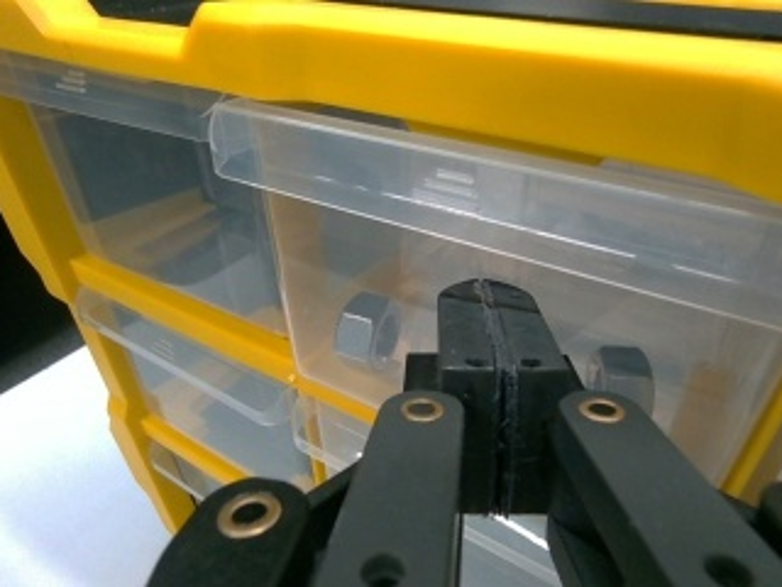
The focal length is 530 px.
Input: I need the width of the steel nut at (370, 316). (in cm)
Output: 1.6 cm
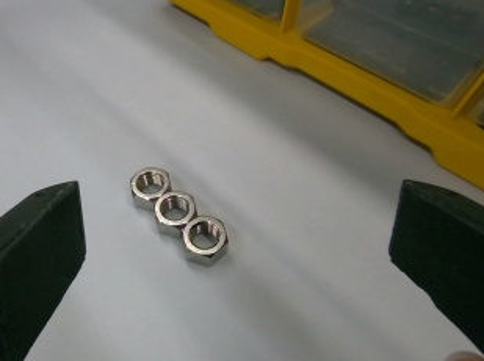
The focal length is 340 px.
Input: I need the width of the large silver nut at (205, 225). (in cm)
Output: 2.1 cm
